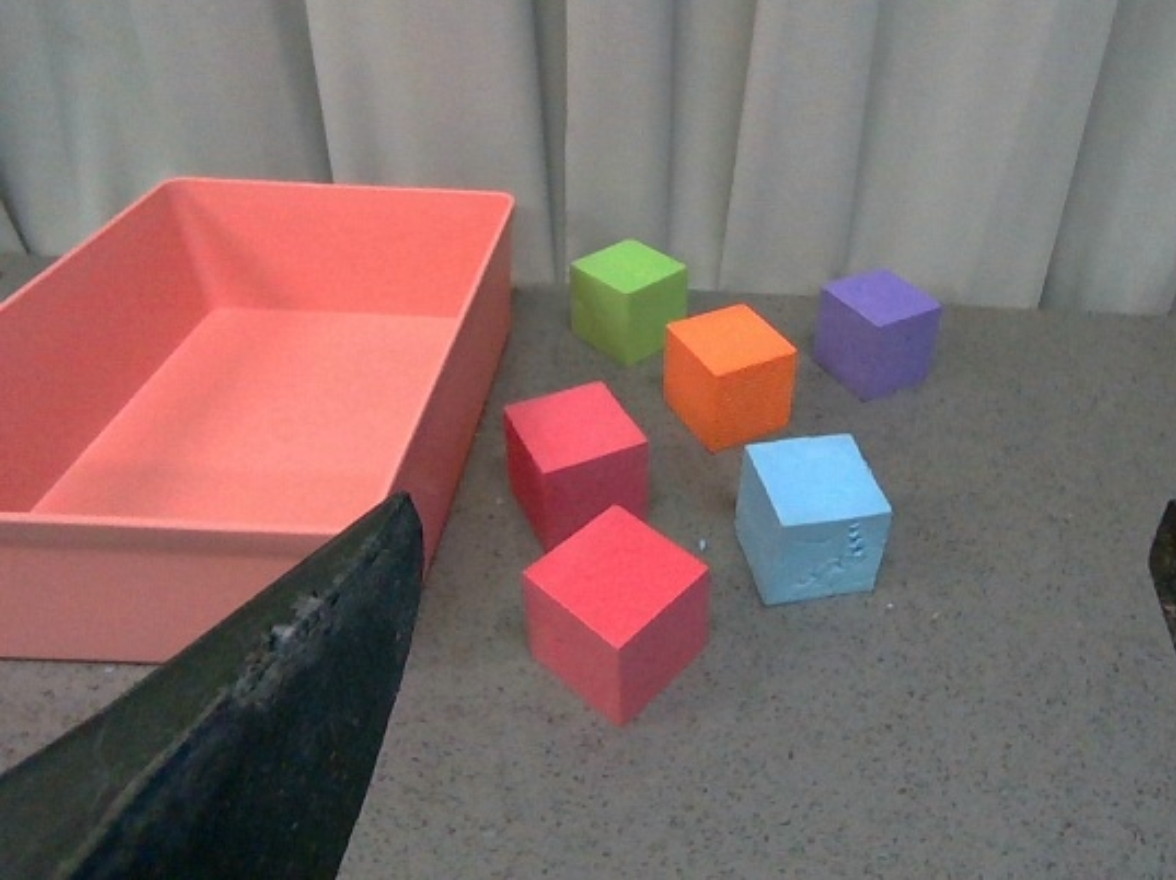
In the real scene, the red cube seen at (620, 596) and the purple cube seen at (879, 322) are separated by 28.4 cm, point to point.
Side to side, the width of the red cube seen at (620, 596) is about 7.9 cm.
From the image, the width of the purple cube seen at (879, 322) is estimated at 8.0 cm.
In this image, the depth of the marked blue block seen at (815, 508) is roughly 42.8 cm.
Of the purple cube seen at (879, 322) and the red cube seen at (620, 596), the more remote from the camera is the purple cube.
